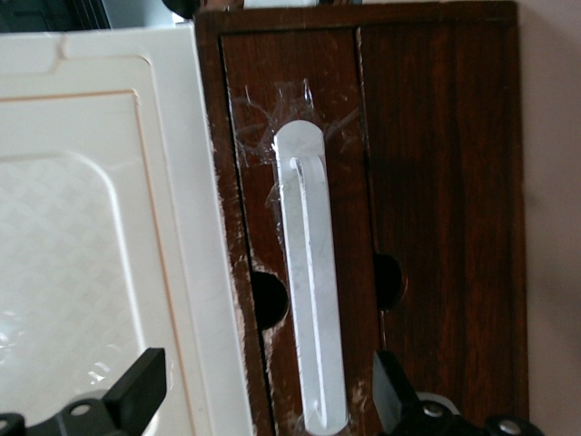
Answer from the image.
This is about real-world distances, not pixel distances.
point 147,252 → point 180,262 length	2.1 cm
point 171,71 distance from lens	20.6 cm
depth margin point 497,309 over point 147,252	3.3 cm
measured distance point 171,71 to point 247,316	15.5 cm
